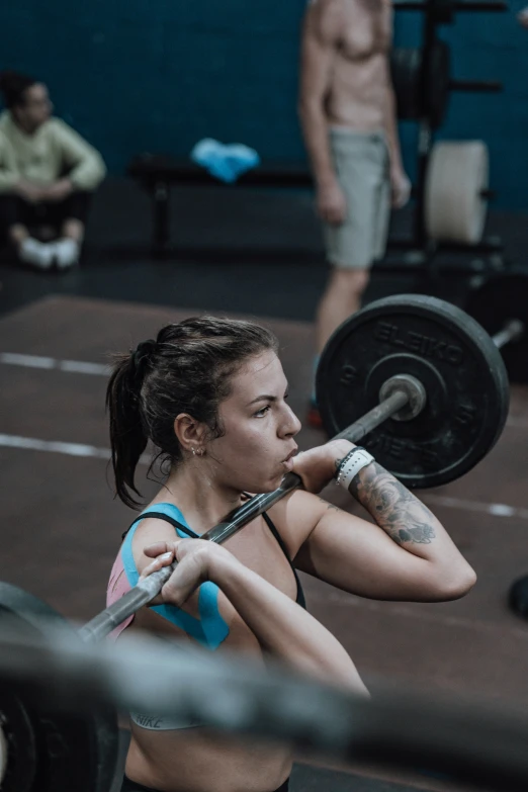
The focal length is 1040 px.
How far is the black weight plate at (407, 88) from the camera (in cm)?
539.5
